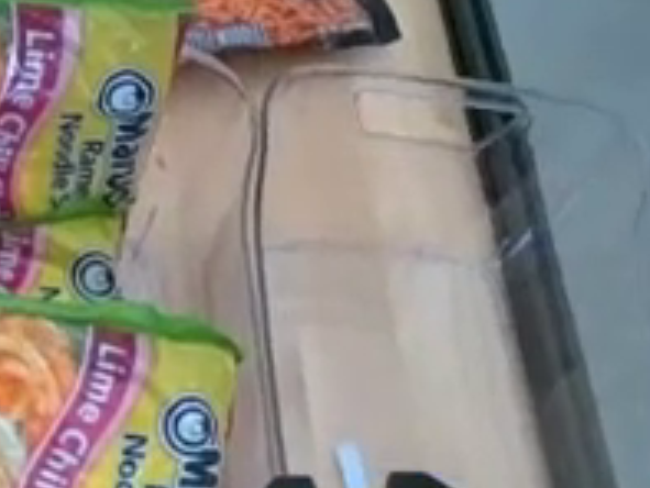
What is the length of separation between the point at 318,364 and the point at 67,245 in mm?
131

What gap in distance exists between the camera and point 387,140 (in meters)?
0.55

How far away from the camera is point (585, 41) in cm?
203.0

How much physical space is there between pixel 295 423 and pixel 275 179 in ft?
0.41

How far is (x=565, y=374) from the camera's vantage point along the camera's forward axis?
49.6 centimetres

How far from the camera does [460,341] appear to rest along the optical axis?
1.650 feet

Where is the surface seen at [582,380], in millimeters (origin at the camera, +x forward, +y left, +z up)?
(494, -116, -63)

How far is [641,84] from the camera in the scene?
202.2cm

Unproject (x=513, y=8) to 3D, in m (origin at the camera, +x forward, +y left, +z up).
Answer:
(2.005, -0.334, 0.422)

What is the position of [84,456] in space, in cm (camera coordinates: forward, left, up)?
(33.6, 7.8, -6.9)

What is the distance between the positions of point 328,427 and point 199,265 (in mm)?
91

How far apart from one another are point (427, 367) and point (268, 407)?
8.2cm

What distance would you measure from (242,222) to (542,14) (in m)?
1.64

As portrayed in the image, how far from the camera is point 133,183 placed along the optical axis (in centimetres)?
40.5

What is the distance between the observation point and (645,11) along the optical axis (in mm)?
2136

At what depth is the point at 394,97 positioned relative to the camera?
1.863 ft

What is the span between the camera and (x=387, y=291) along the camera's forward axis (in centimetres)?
50.2
